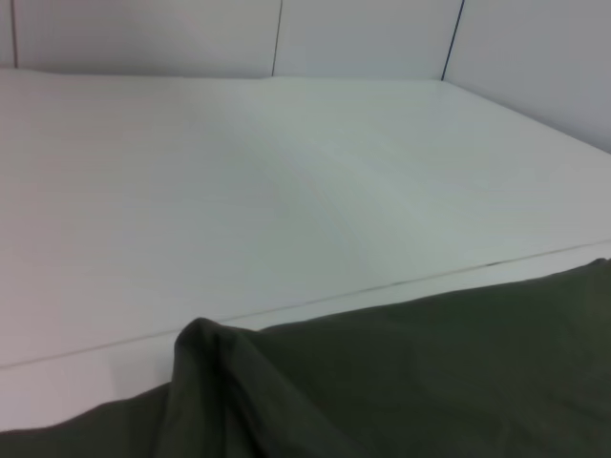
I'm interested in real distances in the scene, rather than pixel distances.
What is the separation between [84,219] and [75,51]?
0.44m

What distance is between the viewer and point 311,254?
1.614ft

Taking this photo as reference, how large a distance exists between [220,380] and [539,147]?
0.74 metres

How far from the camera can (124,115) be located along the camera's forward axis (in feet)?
2.36

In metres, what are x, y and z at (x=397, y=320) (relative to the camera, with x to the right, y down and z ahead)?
(0.070, 0.062, 0.417)

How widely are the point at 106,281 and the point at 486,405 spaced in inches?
10.47

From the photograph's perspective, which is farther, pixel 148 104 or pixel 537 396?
pixel 148 104

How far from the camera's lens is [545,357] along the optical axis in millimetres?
410

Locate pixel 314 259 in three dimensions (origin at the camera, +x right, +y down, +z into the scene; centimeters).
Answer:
(1.3, 2.2, 48.6)

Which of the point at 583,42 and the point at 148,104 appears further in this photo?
the point at 583,42

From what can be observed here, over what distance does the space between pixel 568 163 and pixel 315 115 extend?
1.206 feet

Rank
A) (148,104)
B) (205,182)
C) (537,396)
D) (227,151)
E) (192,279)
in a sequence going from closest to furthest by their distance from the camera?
(537,396)
(192,279)
(205,182)
(227,151)
(148,104)

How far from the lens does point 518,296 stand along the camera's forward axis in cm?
47.4

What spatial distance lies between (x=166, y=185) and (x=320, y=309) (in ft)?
0.75

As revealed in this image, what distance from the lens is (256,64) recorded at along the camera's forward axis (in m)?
0.97

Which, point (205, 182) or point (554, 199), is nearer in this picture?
point (205, 182)

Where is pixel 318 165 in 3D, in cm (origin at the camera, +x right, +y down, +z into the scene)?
(2.2, -7.9, 67.7)

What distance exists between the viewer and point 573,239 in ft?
1.99

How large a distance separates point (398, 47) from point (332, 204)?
2.071 feet

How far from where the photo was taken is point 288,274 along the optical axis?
459 mm

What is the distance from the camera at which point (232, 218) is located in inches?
20.69

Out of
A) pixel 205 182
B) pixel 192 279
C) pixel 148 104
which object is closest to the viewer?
pixel 192 279

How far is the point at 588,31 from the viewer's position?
0.95 metres
